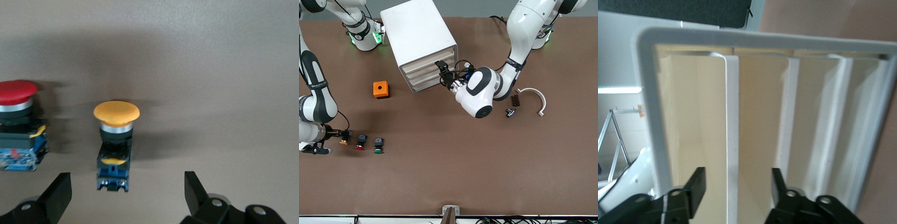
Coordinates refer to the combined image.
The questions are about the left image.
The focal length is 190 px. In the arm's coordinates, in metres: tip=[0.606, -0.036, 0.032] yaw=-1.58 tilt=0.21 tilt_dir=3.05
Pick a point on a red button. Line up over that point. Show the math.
Red button: at (14, 125)
Where the gripper would land: (128, 168)
Offset right in the picture ≈ -0.096 m
Offset up in the picture ≈ 0.042 m
Picture right, in the arm's axes = (cos(yaw), sin(yaw)) = (cos(-1.58), sin(-1.58)) = (-0.009, -1.000)
Picture up, in the arm's axes = (-sin(yaw), cos(yaw)) = (1.000, -0.009)
Move = offset right * picture right + offset up * picture up = -0.096 * (-0.009, -1.000) + 0.042 * (1.000, -0.009) = (0.043, 0.096) m
New position = tip + move = (0.606, -0.036) + (0.043, 0.096) = (0.649, 0.060) m
Length of the move = sqrt(0.043^2 + 0.096^2) = 0.105 m
Already lined up (within 0.02 m)? 0.105 >= 0.02, so no
